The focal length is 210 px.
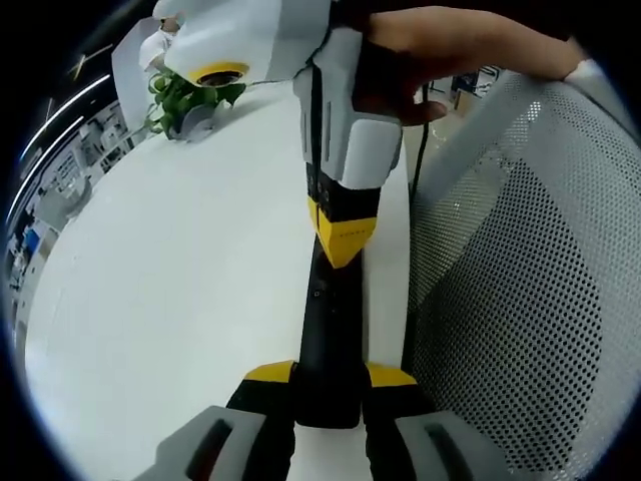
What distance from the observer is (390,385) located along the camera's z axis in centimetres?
7.8

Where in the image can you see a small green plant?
(185, 101)

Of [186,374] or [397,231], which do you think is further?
[397,231]

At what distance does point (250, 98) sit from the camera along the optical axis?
2.088ft

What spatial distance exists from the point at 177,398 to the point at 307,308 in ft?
0.411

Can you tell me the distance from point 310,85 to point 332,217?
0.073 m

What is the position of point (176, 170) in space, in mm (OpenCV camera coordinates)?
(-286, -160, 289)

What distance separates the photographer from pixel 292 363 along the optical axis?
0.100 m

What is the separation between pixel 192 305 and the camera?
144 mm

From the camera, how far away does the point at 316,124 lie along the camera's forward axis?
0.099 m

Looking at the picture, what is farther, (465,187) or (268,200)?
(268,200)

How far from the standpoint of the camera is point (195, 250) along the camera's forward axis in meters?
0.178

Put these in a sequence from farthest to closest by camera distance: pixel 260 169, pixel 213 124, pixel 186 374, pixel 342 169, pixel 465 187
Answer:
pixel 213 124
pixel 260 169
pixel 465 187
pixel 186 374
pixel 342 169

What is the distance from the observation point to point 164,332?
0.127 meters

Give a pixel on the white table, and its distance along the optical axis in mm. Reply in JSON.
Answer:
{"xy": [180, 301], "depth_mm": 145}

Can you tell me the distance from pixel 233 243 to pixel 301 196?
8.6cm

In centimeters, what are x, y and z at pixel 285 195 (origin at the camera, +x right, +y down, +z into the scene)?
(-5.0, -6.7, 21.9)

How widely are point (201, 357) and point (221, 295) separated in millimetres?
53

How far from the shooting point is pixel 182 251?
177mm
